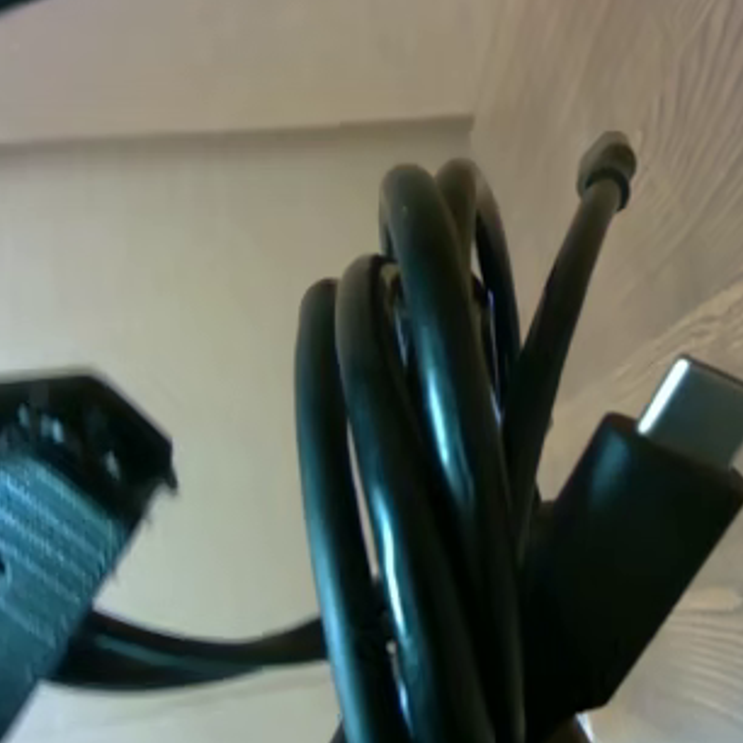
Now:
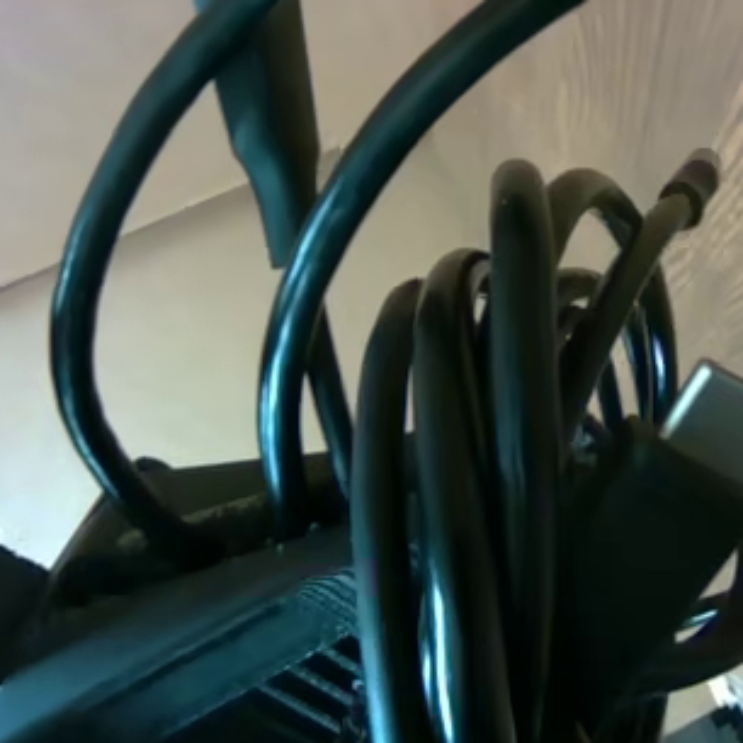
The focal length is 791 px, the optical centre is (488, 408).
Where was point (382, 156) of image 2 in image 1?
moved
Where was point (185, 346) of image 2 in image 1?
[165, 264]
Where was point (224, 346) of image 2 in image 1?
[204, 276]
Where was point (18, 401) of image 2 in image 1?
out of view
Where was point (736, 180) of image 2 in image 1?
out of view
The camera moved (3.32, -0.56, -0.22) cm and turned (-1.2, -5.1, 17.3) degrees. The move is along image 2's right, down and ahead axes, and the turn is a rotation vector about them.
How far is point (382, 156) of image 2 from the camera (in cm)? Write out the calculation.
Same point in image 1: it moved, so can't triangulate
Depth ≈ 8.4 cm
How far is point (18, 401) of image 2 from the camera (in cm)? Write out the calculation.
Same point in image 1: out of view, so can't triangulate
Depth ≈ 94.4 cm
